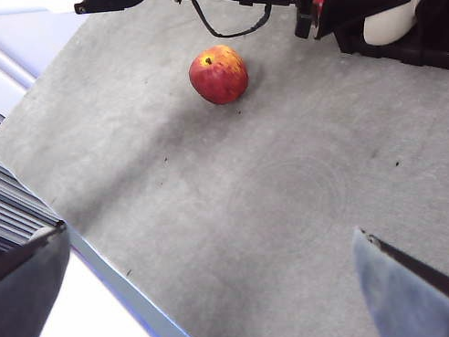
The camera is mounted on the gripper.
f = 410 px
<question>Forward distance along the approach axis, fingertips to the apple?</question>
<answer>Approx. 0.40 m</answer>
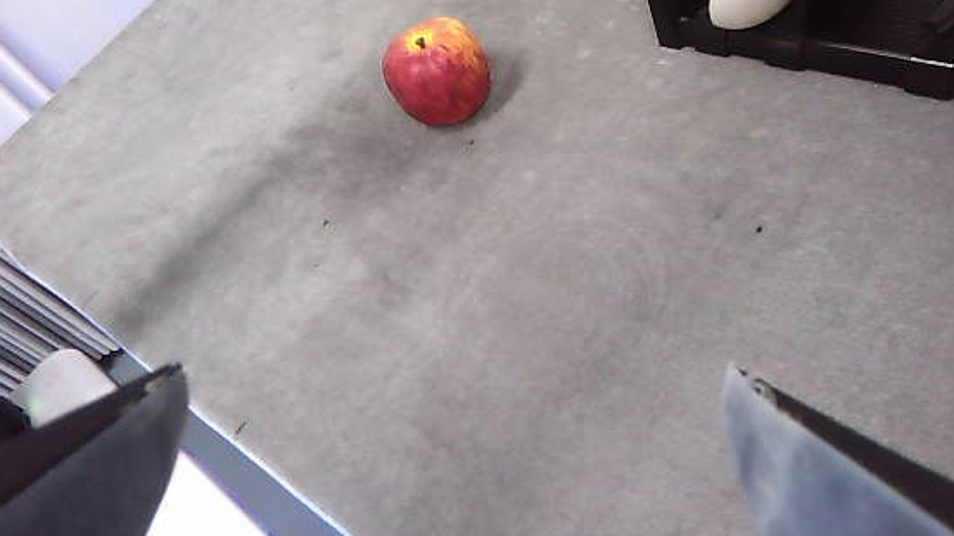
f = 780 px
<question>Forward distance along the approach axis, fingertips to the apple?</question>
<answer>Approx. 0.42 m</answer>
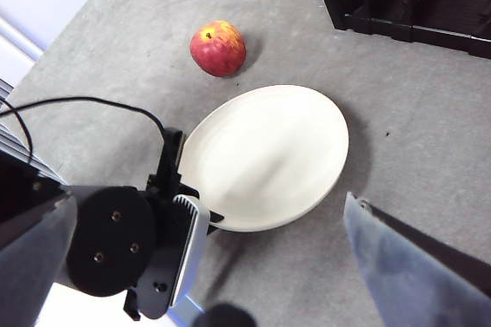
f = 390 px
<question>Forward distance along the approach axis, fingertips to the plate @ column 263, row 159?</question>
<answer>Approx. 0.29 m</answer>
